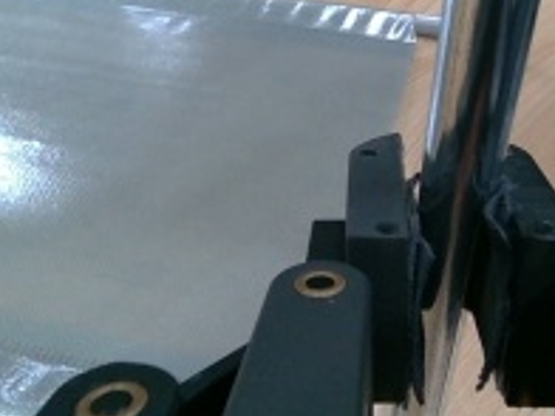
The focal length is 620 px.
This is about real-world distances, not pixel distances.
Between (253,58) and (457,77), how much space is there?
0.250m

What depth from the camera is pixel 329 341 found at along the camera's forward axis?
0.065m

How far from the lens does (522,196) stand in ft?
0.269

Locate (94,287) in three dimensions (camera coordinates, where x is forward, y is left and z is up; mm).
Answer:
(203, 55, -24)

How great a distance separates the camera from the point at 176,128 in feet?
0.877

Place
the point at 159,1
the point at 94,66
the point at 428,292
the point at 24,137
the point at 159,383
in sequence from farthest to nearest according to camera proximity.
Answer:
the point at 159,1 > the point at 94,66 > the point at 24,137 > the point at 428,292 > the point at 159,383

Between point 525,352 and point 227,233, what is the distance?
0.485ft

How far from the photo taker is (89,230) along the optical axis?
22.3cm

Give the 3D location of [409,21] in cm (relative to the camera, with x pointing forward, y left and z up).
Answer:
(34.3, -7.6, 10.8)

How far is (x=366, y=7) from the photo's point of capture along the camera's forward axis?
0.361 metres

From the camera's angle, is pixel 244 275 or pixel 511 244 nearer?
pixel 511 244

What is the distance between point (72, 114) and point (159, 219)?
0.270ft

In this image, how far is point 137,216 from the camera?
0.744 feet

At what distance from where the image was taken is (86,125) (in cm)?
27.0

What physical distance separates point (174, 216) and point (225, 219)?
0.71 inches

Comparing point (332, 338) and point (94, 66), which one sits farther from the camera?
point (94, 66)

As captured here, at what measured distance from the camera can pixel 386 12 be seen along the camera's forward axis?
352mm

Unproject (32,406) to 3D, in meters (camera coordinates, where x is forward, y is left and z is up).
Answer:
(0.173, 0.062, -0.051)

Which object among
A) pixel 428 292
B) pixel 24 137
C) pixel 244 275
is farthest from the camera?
pixel 24 137

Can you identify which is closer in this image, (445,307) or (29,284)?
(445,307)

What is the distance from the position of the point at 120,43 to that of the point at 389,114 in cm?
14.7

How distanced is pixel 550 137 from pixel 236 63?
0.155 meters

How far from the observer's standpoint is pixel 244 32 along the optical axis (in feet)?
1.102
